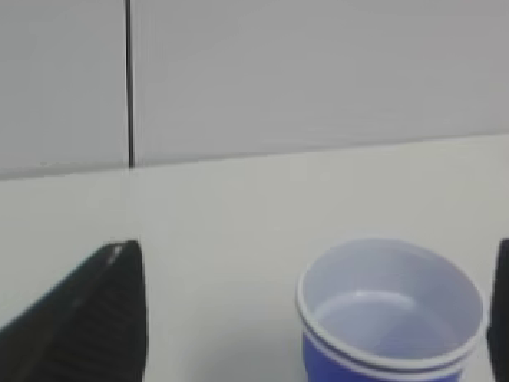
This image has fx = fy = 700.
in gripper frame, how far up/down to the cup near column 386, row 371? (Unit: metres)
Down 0.096 metres
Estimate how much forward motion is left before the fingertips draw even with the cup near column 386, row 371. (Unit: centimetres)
9.0 centimetres
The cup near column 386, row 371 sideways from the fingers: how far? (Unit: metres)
Right 0.025 metres
